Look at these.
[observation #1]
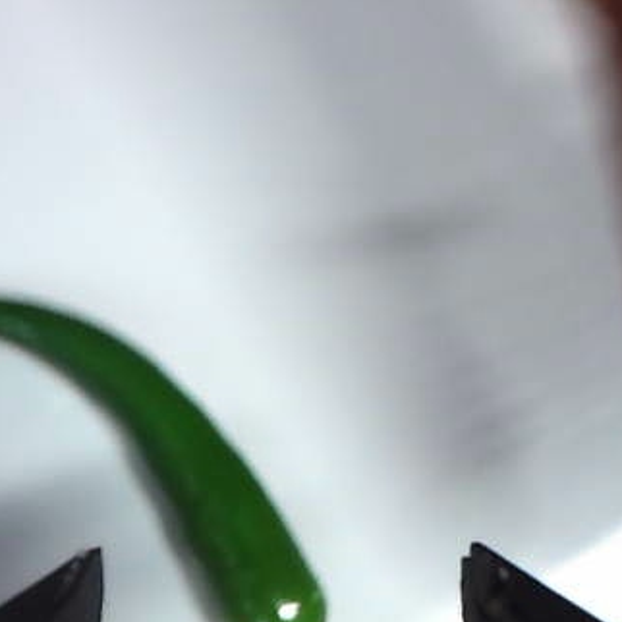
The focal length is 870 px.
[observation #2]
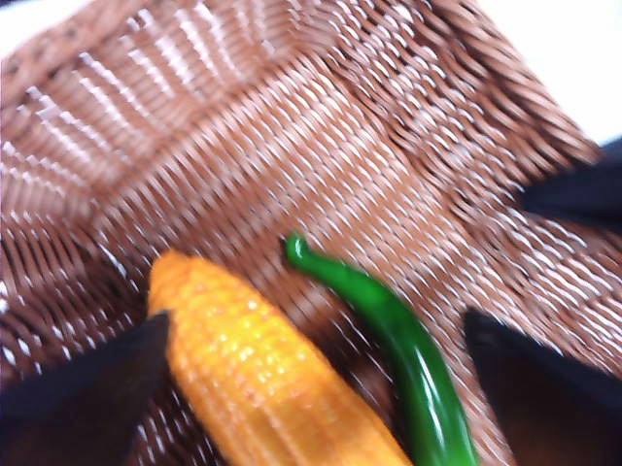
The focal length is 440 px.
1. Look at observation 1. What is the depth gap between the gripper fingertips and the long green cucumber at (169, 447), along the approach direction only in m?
0.143
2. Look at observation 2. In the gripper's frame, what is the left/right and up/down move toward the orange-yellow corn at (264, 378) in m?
0.016 to the left; 0.010 down
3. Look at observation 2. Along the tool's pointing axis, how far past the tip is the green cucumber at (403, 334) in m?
0.049
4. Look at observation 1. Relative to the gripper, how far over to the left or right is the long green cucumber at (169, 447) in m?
0.037 to the left
